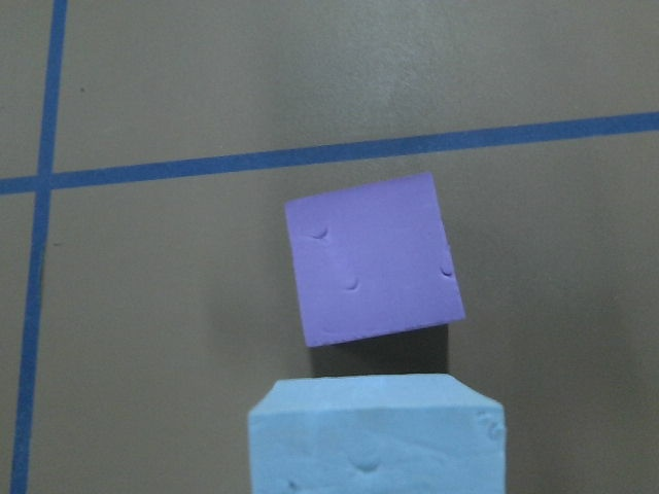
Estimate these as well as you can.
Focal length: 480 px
Query: If a lamp at the camera lit two equally pale objects, which would get less light, the purple block seen at (374,262) or the blue block seen at (415,432)?
Result: The purple block.
Query: If a scanner read this picture from top to bottom, which of the blue block seen at (415,432) or the purple block seen at (374,262) would get scanned last?
Result: The blue block.
Query: Cropping slivers off the image's upper edge, which object is lost sooner, the blue block seen at (415,432) or the purple block seen at (374,262)?
Result: The purple block.
